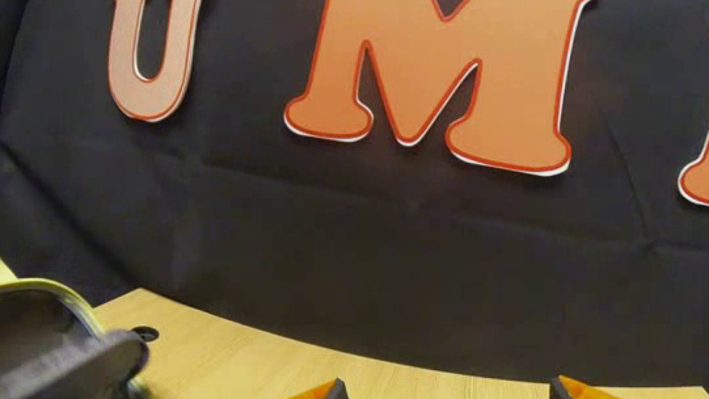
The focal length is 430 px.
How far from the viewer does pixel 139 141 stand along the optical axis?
637 millimetres

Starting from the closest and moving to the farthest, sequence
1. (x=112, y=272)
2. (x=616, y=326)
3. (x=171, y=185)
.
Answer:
(x=616, y=326) → (x=171, y=185) → (x=112, y=272)

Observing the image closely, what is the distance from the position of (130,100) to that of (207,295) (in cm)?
39.1

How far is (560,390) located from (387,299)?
45.7 centimetres

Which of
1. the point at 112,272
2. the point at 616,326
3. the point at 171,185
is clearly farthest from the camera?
the point at 112,272

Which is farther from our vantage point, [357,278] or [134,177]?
[134,177]

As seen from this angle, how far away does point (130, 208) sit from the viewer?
681 millimetres

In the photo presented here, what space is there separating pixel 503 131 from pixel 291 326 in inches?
17.88

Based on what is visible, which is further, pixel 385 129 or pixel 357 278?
pixel 357 278

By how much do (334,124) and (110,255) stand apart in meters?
0.564

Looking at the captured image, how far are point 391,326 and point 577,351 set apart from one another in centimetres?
27.6

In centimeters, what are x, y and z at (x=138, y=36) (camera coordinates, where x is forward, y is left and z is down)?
(60.0, 38.4, -30.4)

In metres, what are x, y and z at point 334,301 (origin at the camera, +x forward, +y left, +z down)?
(0.597, 0.033, 0.166)

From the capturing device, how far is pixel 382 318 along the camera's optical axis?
0.582 m

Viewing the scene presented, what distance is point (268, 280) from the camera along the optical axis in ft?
2.046

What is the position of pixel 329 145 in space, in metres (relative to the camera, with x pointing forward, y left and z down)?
(0.533, 0.033, -0.078)

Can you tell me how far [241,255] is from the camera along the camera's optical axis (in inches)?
24.61

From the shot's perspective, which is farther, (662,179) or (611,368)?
(611,368)

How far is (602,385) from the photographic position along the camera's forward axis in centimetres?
51.0

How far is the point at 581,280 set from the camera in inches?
18.85

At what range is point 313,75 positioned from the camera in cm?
51.5

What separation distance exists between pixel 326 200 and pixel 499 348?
1.113 ft

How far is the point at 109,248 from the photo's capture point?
73.2 cm
